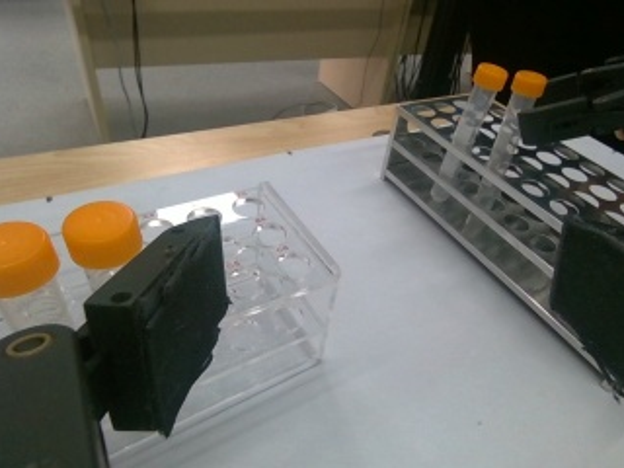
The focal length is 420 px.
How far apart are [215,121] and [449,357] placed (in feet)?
5.866

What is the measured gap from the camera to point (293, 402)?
0.729 ft

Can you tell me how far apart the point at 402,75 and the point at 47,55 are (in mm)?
1833

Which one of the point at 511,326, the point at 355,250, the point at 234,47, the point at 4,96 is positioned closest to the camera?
the point at 511,326

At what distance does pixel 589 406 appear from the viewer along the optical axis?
232 millimetres

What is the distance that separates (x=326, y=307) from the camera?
21.4 centimetres

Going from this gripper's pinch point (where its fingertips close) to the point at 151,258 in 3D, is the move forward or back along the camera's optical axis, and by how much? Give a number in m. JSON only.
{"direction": "back", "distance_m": 0.030}

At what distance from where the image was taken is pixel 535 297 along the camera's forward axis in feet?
0.906

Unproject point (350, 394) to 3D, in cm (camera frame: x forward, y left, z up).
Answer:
(22.8, -2.1, -8.7)

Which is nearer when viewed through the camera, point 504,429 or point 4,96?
point 504,429

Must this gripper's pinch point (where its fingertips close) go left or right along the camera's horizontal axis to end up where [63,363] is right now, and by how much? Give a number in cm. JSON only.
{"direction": "left", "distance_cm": 5.2}

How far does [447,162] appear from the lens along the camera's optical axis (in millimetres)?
322

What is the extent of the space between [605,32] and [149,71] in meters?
2.016

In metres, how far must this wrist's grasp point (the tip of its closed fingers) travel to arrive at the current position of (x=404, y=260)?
0.211

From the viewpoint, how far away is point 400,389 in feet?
0.763

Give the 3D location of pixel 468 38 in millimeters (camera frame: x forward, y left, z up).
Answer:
(1418, -542, 677)

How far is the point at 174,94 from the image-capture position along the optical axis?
6.714 ft

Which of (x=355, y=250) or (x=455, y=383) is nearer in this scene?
(x=455, y=383)

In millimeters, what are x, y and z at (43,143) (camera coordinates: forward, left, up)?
(1659, 1000, 340)

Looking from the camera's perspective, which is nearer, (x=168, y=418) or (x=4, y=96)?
(x=168, y=418)

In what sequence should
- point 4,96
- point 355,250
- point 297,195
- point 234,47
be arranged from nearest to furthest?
point 355,250 < point 297,195 < point 234,47 < point 4,96

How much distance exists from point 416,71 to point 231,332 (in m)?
1.837

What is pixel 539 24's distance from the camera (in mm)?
1122

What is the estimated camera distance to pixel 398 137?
0.365 metres

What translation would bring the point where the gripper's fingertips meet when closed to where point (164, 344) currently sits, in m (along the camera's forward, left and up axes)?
(-0.038, 0.043, -0.016)

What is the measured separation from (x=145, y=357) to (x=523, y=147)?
0.320m

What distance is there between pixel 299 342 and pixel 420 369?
0.077 metres
